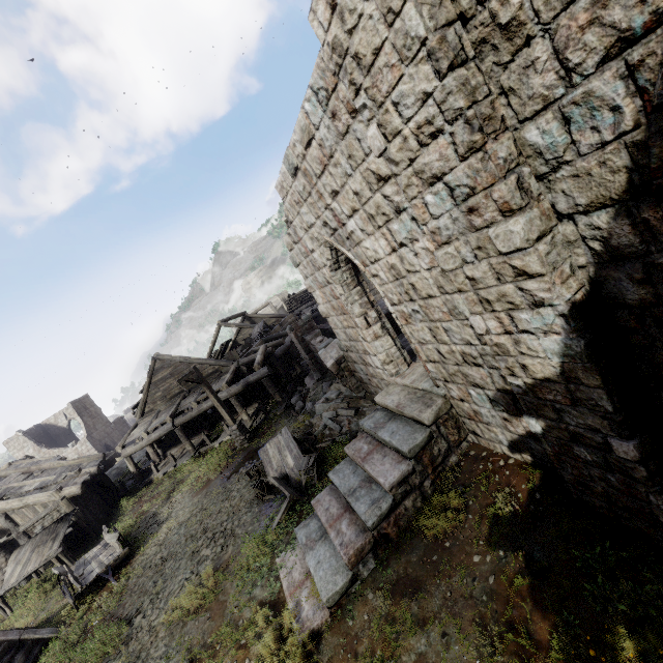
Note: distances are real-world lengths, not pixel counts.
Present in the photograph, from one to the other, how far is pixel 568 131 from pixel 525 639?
223 inches

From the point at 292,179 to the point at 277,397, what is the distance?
44.3 ft

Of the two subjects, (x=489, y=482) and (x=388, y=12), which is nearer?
(x=388, y=12)

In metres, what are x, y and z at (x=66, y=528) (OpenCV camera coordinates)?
(-12.92, 9.64, 16.19)

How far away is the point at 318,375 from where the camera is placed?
55.0ft

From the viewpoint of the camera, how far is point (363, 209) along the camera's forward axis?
5703mm

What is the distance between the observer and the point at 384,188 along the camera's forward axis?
16.1 ft

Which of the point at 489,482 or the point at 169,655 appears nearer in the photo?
the point at 489,482

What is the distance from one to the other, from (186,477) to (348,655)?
15.0 meters

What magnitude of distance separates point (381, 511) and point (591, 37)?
7.13 m

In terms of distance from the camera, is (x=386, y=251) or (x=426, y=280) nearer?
(x=426, y=280)

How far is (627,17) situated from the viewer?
206 cm

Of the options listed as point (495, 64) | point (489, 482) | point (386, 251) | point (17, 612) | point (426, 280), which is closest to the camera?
point (495, 64)

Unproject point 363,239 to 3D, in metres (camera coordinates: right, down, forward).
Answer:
(0.60, -1.74, 6.29)

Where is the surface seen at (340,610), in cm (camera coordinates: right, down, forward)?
(17, 529, 628)

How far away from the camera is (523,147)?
9.85ft

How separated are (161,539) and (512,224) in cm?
1581

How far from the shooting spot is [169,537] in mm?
12695

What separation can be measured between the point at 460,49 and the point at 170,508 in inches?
721

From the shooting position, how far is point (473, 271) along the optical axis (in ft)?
12.8

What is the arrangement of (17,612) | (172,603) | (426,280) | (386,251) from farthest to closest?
(17,612) > (172,603) > (386,251) > (426,280)

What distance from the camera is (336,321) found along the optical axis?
34.6 feet

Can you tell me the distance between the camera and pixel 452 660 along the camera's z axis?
4.59 m
